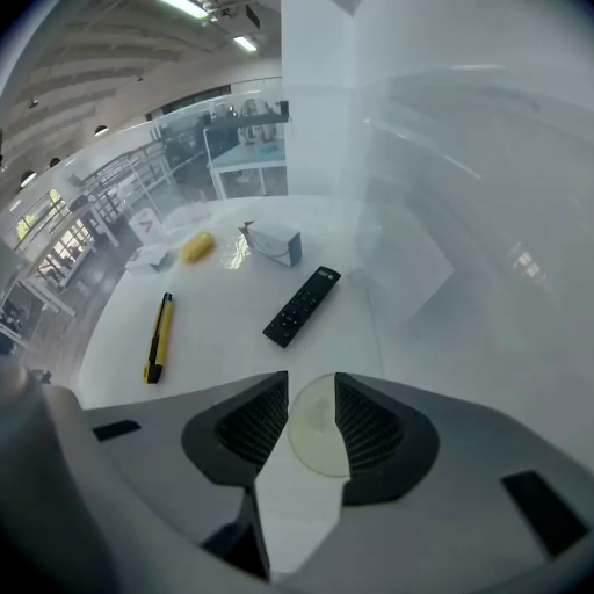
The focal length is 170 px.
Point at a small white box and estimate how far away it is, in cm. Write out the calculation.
Location: (272, 244)
Endpoints: (268, 257), (279, 224)
Size in pixels = sqrt((279 - 268)^2 + (257 - 224)^2) = 35 px
Physical size: about 6.4 cm
Distance from the camera = focal length * physical size / size in pixels = 170 * 6.4 / 35 = 31.1 cm
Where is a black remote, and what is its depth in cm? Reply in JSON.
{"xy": [302, 306], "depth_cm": 25.2}
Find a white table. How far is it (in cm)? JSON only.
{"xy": [229, 349], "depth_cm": 23.0}
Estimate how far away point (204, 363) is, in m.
0.217
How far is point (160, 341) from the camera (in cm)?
21.8
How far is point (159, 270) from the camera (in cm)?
31.8
